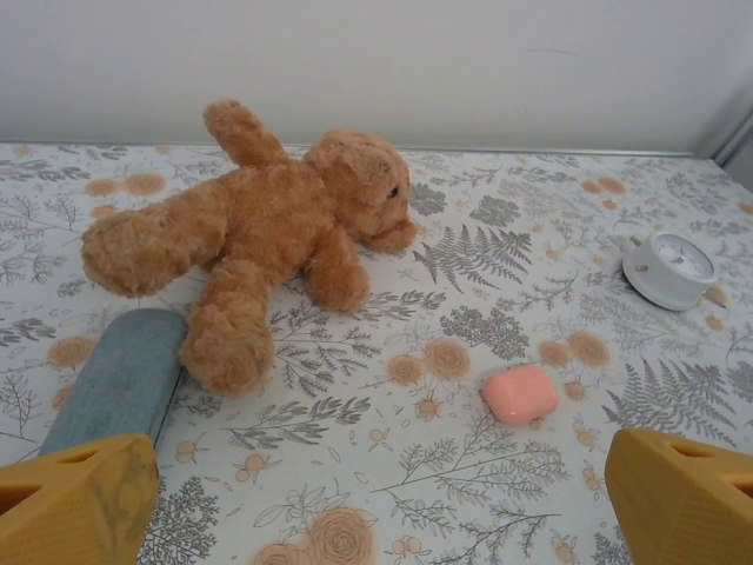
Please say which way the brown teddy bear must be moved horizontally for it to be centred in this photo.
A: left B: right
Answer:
B: right
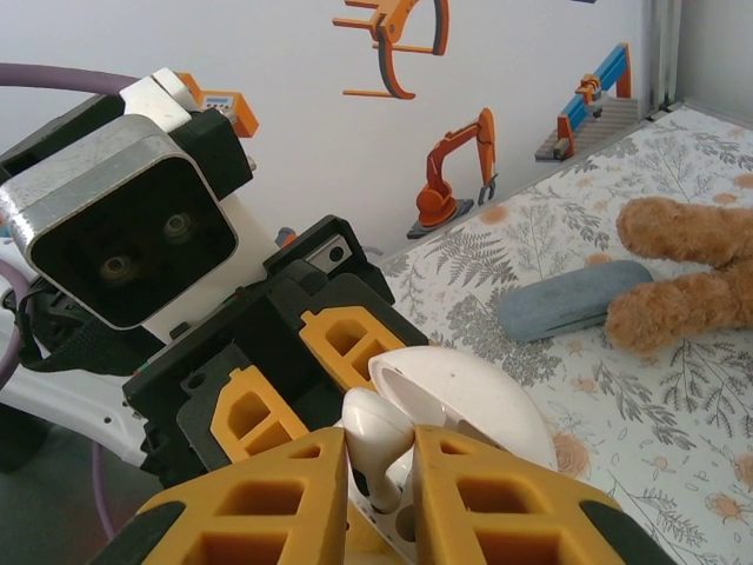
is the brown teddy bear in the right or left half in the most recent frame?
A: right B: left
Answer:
A: right
